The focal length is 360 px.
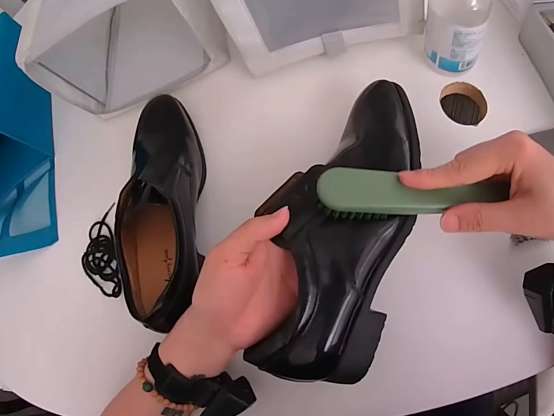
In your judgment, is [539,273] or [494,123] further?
[494,123]

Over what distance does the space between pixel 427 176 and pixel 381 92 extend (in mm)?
125

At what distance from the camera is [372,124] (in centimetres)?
32.0

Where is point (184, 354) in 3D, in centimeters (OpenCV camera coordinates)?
(-8.1, 13.0, 28.9)

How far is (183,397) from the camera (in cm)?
29.8

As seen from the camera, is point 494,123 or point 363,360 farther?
point 494,123

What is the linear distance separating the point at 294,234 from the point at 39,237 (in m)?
0.428

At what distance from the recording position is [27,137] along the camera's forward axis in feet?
1.515

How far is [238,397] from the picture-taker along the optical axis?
0.289 metres

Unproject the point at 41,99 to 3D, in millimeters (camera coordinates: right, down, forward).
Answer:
(-422, -188, 515)

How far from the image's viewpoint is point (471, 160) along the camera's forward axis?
0.223m

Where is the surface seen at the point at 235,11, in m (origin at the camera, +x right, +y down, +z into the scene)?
(-0.044, -0.205, 0.331)

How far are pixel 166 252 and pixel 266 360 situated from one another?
0.169m

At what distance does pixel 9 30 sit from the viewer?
45.1 cm

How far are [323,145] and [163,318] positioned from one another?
0.250m

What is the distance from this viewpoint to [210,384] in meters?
0.305

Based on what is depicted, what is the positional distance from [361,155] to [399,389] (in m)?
0.234

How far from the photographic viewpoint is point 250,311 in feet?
0.929

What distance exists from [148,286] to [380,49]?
392 millimetres

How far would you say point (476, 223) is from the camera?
22.6 cm
